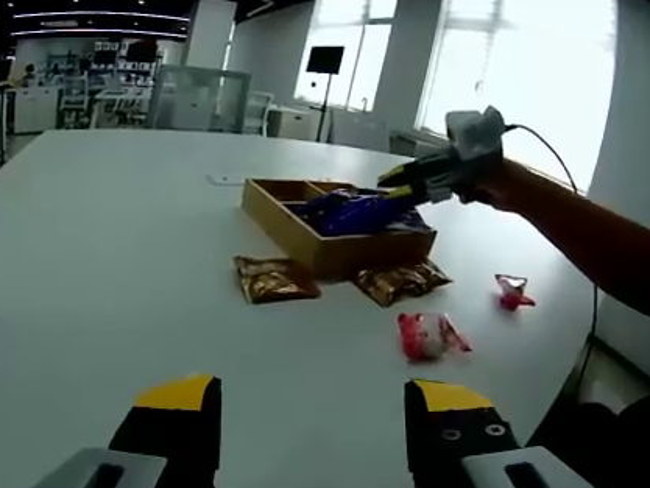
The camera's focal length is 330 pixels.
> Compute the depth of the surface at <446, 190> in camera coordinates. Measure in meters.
That's 0.424 m.
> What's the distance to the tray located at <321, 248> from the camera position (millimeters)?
It's 329 mm away.
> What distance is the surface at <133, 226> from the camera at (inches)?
Around 13.5 in.
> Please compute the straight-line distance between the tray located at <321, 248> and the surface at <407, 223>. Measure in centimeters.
Roughly 14.3 cm in a straight line.
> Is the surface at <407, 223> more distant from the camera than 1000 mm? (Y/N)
N
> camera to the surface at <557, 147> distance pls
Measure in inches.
That's 74.4 in.
